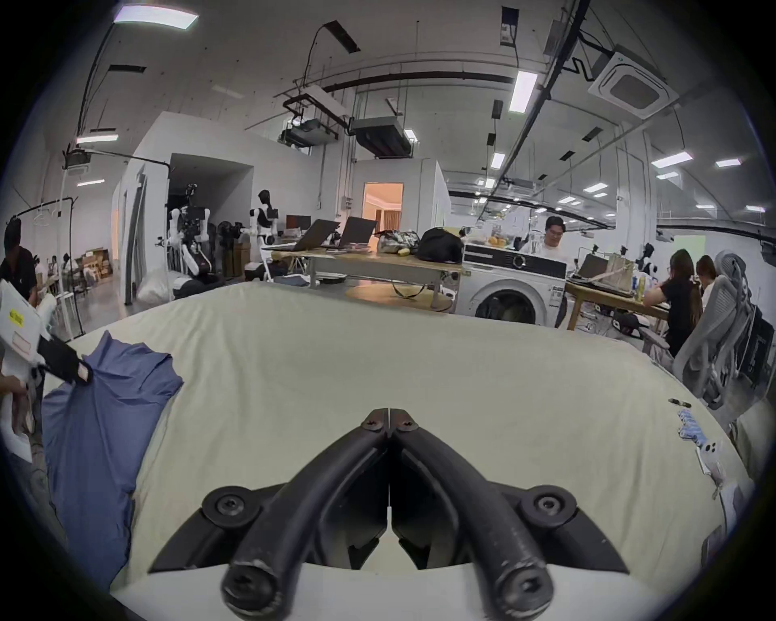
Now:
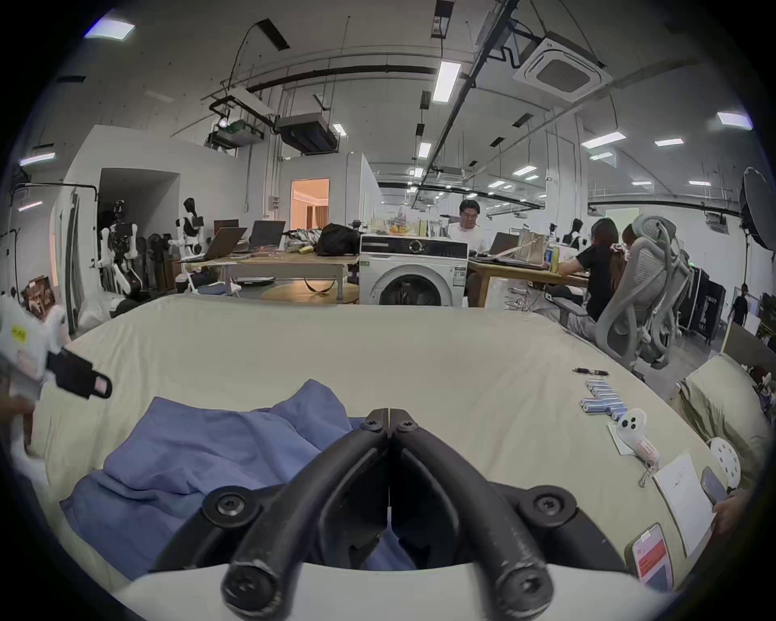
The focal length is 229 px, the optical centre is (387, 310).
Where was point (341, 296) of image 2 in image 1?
[436, 304]
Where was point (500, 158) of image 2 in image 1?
[571, 173]
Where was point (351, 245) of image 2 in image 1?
[453, 252]
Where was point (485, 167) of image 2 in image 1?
[555, 182]
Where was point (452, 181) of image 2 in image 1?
[522, 194]
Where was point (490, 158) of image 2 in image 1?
[560, 172]
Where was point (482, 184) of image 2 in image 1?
[552, 199]
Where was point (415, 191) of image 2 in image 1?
[484, 201]
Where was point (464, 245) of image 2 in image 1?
[563, 265]
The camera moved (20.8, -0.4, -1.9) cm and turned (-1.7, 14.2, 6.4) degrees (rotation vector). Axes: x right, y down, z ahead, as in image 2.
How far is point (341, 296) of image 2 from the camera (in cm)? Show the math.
Match in image 1: (436, 304)
Lens distortion: small
Without the rotation = (436, 304) rotated by (1.7, -14.2, -6.4) degrees = (377, 295)
Parallax in x = 377 − 341 = 36 px
Pixels from centre = 377 − 387 = -10 px
Depth = (focal length × move right − pixels from centre × move ahead) / parallax = (229 × 20.8 − (-10) × (-1.9)) / 36 = (4763.2 − 19) / 36 = 4744.2 / 36 = 131.8 cm
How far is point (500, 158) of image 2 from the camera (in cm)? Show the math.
Match in image 1: (571, 173)
Lens distortion: too large to triangulate
Depth ≈ 655.6 cm
